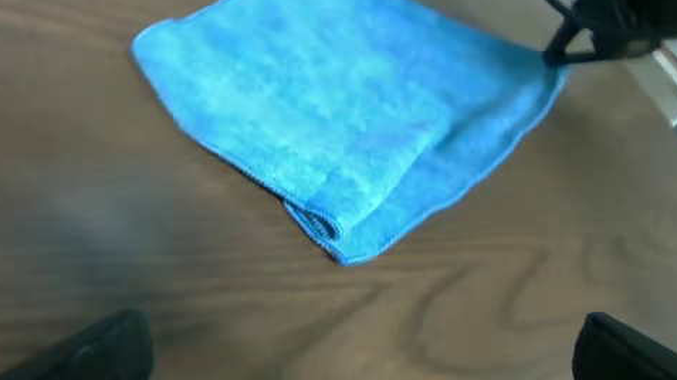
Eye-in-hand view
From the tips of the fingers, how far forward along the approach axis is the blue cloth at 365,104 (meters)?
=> 0.303m.
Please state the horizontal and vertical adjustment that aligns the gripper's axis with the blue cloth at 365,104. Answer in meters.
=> Right by 0.006m, then down by 0.048m.
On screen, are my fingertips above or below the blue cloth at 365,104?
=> Below.
